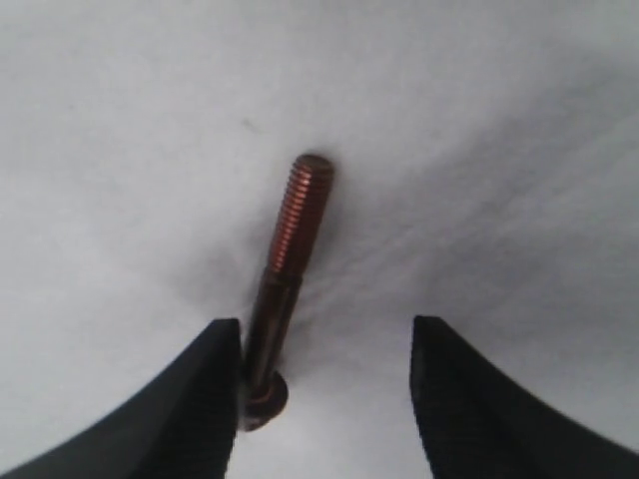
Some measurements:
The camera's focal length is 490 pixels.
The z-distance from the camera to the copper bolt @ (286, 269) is 11.6 centimeters.
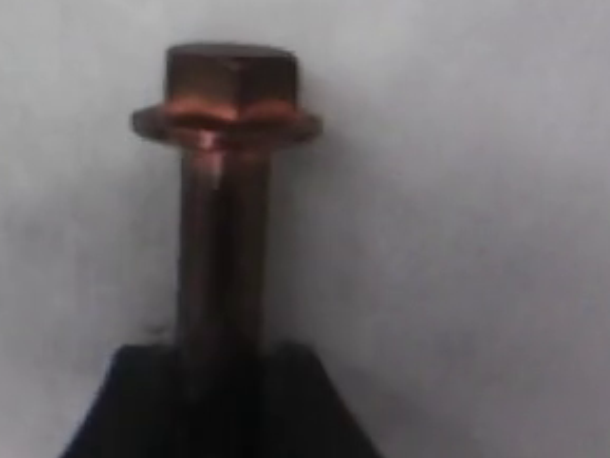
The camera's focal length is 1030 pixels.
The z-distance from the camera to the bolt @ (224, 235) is 10.2 centimeters.
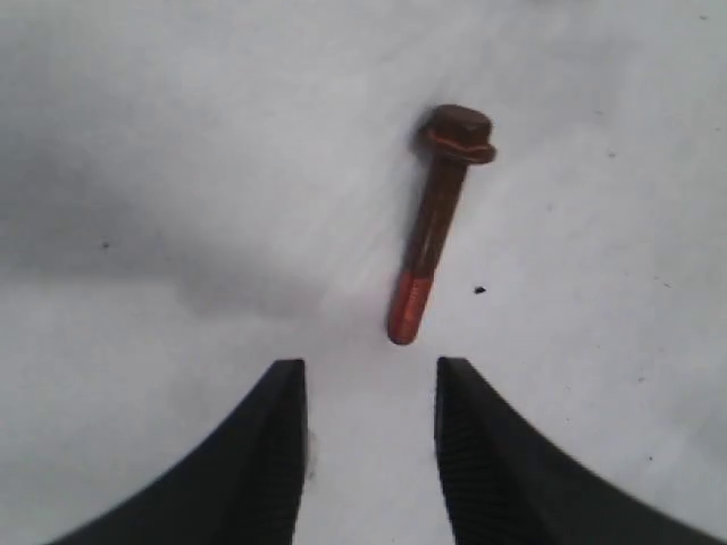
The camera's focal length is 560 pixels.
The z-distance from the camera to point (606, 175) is 16.5 centimeters.
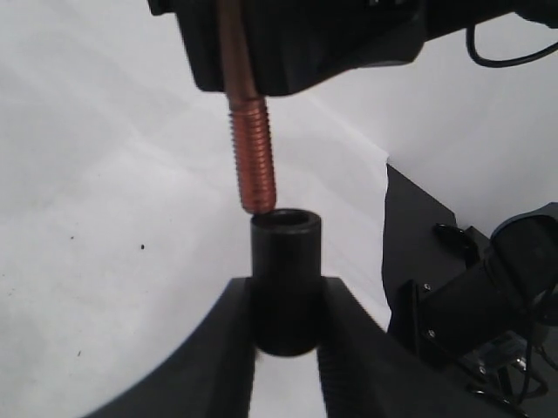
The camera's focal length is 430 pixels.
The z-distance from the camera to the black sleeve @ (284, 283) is 10.4 centimeters.
